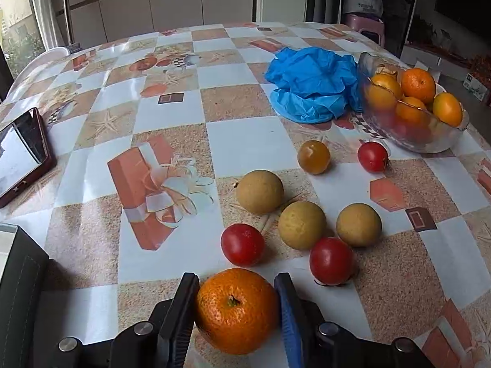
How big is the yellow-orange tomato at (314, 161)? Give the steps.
True span ~ 2.4 cm
Endpoints: (314, 139), (314, 175)
Apparent span = 175 - 139 = 36 px
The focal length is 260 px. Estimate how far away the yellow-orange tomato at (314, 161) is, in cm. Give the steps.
Distance = focal length * true span / apparent span = 260 * 2.4 / 36 = 17.3 cm
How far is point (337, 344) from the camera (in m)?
0.07
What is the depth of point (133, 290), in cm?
12.7
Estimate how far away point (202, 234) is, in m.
0.15
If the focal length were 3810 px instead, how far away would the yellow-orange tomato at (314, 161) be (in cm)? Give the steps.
Distance = focal length * true span / apparent span = 3810 * 2.4 / 36 = 254.0 cm
